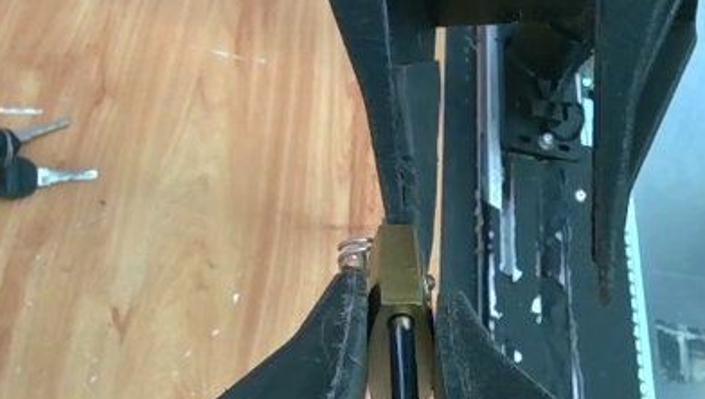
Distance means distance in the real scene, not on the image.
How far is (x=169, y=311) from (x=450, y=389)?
415 millimetres

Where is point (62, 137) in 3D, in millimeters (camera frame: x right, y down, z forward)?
(-188, -40, 520)

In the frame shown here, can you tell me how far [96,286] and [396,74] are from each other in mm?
373

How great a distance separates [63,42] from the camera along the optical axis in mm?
553

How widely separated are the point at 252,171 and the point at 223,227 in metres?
0.05

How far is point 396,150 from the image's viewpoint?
0.16 metres

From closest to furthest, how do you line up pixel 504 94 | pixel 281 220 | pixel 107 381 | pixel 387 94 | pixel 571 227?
pixel 387 94, pixel 107 381, pixel 281 220, pixel 571 227, pixel 504 94

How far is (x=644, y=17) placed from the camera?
138 mm

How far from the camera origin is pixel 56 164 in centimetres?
51.1

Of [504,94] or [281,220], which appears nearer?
[281,220]

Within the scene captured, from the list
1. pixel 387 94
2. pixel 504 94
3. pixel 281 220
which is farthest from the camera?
pixel 504 94

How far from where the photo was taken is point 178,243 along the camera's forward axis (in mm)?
508

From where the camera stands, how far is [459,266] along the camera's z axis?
22.13 inches

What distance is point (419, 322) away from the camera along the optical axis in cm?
13.3

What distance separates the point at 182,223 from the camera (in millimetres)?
514

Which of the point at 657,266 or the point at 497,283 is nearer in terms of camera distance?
the point at 497,283

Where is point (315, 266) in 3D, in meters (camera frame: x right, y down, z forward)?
(-0.024, 0.045, 0.526)

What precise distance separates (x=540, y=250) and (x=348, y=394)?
51.0 cm

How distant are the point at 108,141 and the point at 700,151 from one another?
0.49m

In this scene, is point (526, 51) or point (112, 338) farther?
point (526, 51)

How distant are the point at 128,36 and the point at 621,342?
42.2 cm

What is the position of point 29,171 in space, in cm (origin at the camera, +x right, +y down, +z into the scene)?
(-19.8, -1.7, 49.3)

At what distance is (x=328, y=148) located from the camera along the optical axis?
1.875ft
